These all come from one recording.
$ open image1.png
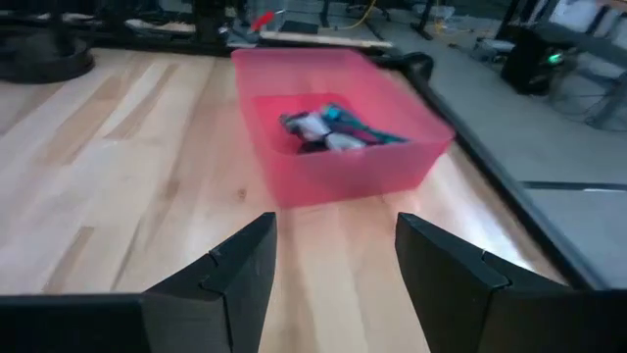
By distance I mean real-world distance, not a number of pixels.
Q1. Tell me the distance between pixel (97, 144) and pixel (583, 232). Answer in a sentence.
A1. As the crow flies, pixel (97, 144) to pixel (583, 232) is 196.8 cm.

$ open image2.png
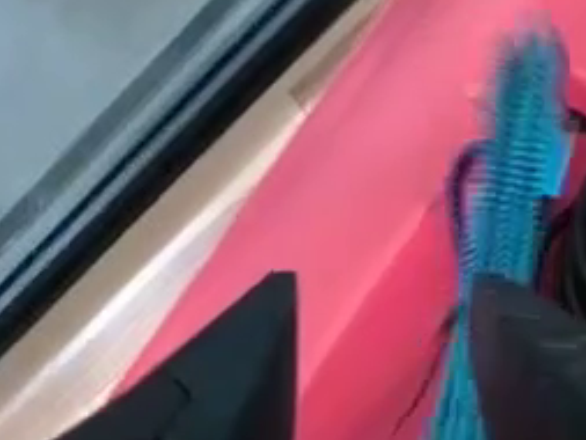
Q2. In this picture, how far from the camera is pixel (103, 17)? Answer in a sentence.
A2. Measured from the camera, pixel (103, 17) is 183.3 cm away.

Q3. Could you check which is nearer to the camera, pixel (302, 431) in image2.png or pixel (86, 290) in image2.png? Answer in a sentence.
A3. Of pixel (302, 431) in image2.png and pixel (86, 290) in image2.png, nearest the camera position is pixel (302, 431) in image2.png.

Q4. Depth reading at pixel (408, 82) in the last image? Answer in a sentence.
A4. From the lens, pixel (408, 82) in the last image is about 22.5 cm away.

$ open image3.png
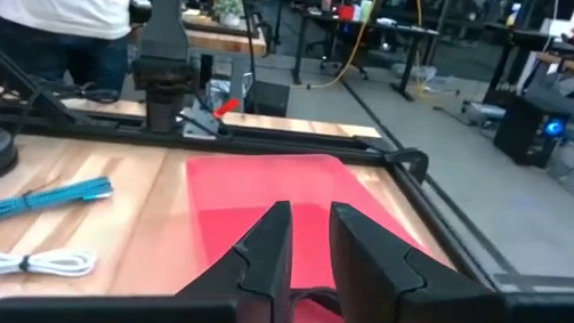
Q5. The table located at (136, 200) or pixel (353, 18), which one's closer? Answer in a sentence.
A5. Comparing how far pixel (353, 18) and the table located at (136, 200) are from the camera, the nearer is the table located at (136, 200).

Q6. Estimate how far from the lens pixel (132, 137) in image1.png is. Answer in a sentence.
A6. Relative to the camera, pixel (132, 137) in image1.png sits at a depth of 36.4 cm.

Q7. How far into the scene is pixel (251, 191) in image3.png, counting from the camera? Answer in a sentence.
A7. The camera is separated from pixel (251, 191) in image3.png by 45.5 cm.

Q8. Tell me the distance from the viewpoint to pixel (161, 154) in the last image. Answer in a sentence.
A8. The camera is separated from pixel (161, 154) in the last image by 54.5 cm.

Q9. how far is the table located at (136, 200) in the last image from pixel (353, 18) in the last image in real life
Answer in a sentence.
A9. Measured in 3D, the distance from pixel (353, 18) in the last image to the table located at (136, 200) in the last image is 429.2 cm.

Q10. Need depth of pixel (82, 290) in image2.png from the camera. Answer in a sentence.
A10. Along the camera's viewing axis, pixel (82, 290) in image2.png is 33.1 cm out.

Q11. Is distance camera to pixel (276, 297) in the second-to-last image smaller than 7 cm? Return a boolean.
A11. False

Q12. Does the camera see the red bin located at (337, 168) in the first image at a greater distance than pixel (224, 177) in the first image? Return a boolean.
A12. False

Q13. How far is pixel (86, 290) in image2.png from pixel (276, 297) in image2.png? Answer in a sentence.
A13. The 3D distance between pixel (86, 290) in image2.png and pixel (276, 297) in image2.png comes to 25.0 cm.

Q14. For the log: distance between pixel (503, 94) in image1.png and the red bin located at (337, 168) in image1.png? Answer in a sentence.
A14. The vector from pixel (503, 94) in image1.png to the red bin located at (337, 168) in image1.png has a length of 315.5 cm.

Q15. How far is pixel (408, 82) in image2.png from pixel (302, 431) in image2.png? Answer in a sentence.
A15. The actual distance between pixel (408, 82) in image2.png and pixel (302, 431) in image2.png is close to 12.0 cm.

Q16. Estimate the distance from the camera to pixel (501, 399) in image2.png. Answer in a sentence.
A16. The z-distance from the camera to pixel (501, 399) in image2.png is 9.1 cm.

